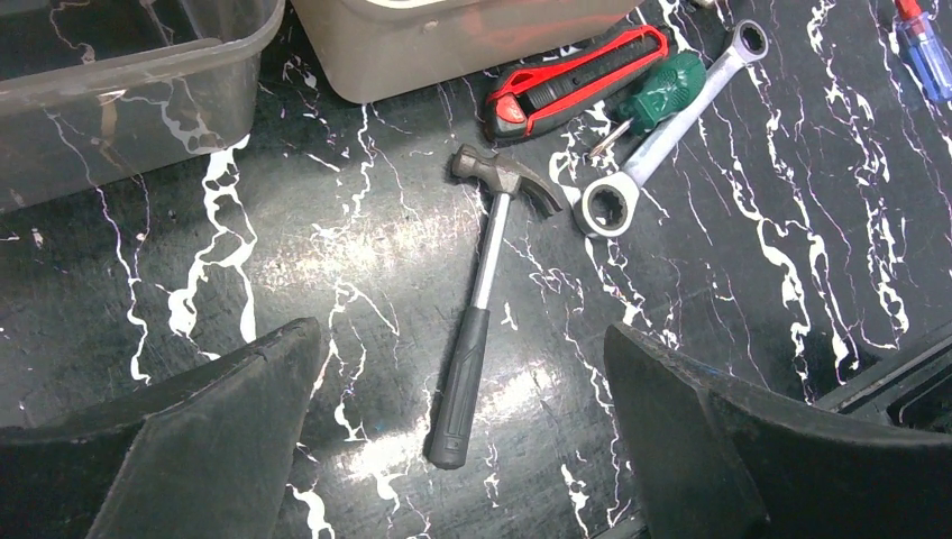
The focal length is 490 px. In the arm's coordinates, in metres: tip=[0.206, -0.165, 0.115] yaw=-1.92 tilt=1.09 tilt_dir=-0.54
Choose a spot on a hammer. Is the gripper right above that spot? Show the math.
Hammer: at (504, 174)
Going straight down, the gripper lands at: (390, 343)
Offset right in the picture ~ 0.056 m
Offset up in the picture ~ 0.091 m
Picture right, in the arm's axes = (cos(yaw), sin(yaw)) = (cos(-1.92), sin(-1.92)) = (-0.342, -0.940)
Picture up, in the arm's axes = (-sin(yaw), cos(yaw)) = (0.940, -0.342)
Move = offset right * picture right + offset up * picture up = 0.056 * (-0.342, -0.940) + 0.091 * (0.940, -0.342) = (0.066, -0.084) m
Goal = tip + move = (0.206, -0.165) + (0.066, -0.084) = (0.272, -0.249) m
Length of the move = sqrt(0.066**2 + (-0.084)**2) = 0.107 m
Lined up (within 0.02 m)? 0.107 >= 0.02, so no
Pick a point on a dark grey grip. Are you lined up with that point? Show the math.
Dark grey grip: at (457, 407)
Going straight down, the gripper lands at: (390, 343)
Offset right in the picture ~ 0.032 m
Offset up in the picture ~ -0.031 m
Picture right, in the arm's axes = (cos(yaw), sin(yaw)) = (cos(-1.92), sin(-1.92)) = (-0.342, -0.940)
Picture up, in the arm's axes = (-sin(yaw), cos(yaw)) = (0.940, -0.342)
Move = offset right * picture right + offset up * picture up = 0.032 * (-0.342, -0.940) + (-0.031) * (0.940, -0.342) = (-0.040, -0.019) m
Goal = tip + move = (0.206, -0.165) + (-0.040, -0.019) = (0.166, -0.184) m
Length of the move = sqrt((-0.040)**2 + (-0.019)**2) = 0.044 m
Lined up (within 0.02 m)? 0.044 >= 0.02, so no
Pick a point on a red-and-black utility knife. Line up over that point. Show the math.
Red-and-black utility knife: at (543, 92)
Going straight down, the gripper lands at: (390, 343)
Offset right in the picture ~ 0.079 m
Offset up in the picture ~ 0.142 m
Picture right, in the arm's axes = (cos(yaw), sin(yaw)) = (cos(-1.92), sin(-1.92)) = (-0.342, -0.940)
Picture up, in the arm's axes = (-sin(yaw), cos(yaw)) = (0.940, -0.342)
Move = offset right * picture right + offset up * picture up = 0.079 * (-0.342, -0.940) + 0.142 * (0.940, -0.342) = (0.106, -0.123) m
Goal = tip + move = (0.206, -0.165) + (0.106, -0.123) = (0.312, -0.288) m
Length of the move = sqrt(0.106**2 + (-0.123)**2) = 0.162 m
Lined up before the move (within 0.02 m)? 0.162 >= 0.02, so no
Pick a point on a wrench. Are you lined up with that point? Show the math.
Wrench: at (613, 191)
Going straight down, the gripper lands at: (390, 343)
Offset right in the picture ~ 0.131 m
Offset up in the picture ~ 0.092 m
Picture right, in the arm's axes = (cos(yaw), sin(yaw)) = (cos(-1.92), sin(-1.92)) = (-0.342, -0.940)
Picture up, in the arm's axes = (-sin(yaw), cos(yaw)) = (0.940, -0.342)
Move = offset right * picture right + offset up * picture up = 0.131 * (-0.342, -0.940) + 0.092 * (0.940, -0.342) = (0.042, -0.155) m
Goal = tip + move = (0.206, -0.165) + (0.042, -0.155) = (0.248, -0.320) m
Length of the move = sqrt(0.042**2 + (-0.155)**2) = 0.161 m
Lined up (within 0.02 m)? 0.161 >= 0.02, so no
